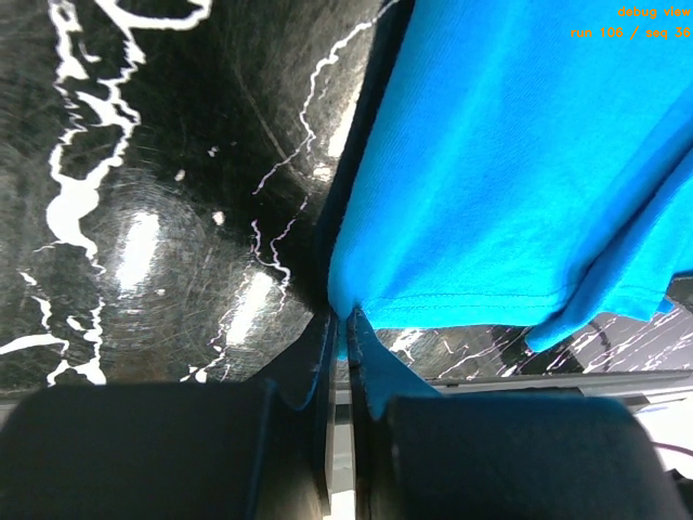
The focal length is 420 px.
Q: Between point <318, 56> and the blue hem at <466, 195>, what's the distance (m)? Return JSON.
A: {"answer_m": 0.062}
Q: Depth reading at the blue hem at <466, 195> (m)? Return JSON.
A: {"answer_m": 0.125}
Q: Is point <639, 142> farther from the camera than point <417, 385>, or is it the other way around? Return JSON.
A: {"answer": "point <639, 142>"}
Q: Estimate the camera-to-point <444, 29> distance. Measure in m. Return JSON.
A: {"answer_m": 0.085}
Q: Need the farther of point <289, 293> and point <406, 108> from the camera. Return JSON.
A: {"answer": "point <289, 293>"}
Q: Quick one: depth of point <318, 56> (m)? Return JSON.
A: {"answer_m": 0.085}
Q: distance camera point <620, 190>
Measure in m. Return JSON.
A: {"answer_m": 0.148}
